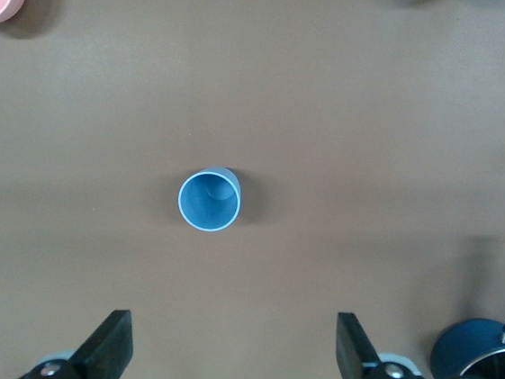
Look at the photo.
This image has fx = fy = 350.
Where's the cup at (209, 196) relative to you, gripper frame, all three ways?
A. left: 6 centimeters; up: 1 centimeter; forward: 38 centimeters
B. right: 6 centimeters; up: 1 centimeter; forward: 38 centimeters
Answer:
A. left: 6 centimeters; up: 1 centimeter; forward: 38 centimeters
